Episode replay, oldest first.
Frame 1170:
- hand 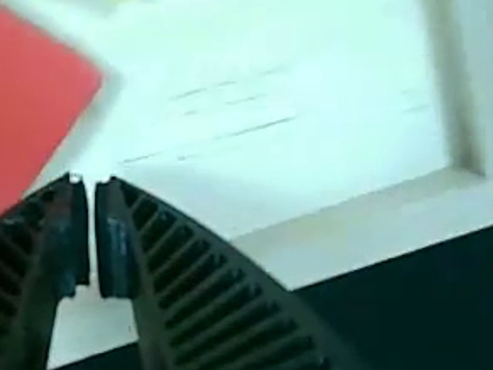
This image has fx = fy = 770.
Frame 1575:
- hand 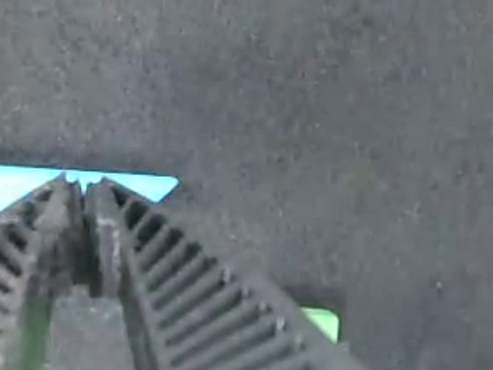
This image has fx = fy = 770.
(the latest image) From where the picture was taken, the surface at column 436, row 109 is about 0.186 m away.
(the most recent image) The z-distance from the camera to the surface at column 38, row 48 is 0.169 m.
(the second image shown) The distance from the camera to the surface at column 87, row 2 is 0.170 m.
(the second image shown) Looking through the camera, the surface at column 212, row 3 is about 0.175 m away.
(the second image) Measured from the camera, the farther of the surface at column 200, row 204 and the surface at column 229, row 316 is the surface at column 200, row 204.
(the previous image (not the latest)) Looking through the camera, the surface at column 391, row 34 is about 0.139 m away.
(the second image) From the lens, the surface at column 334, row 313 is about 0.184 m away.
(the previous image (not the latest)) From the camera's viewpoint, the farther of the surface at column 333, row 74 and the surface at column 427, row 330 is the surface at column 427, row 330.
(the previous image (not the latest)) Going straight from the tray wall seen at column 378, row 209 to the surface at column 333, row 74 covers 0.031 m.
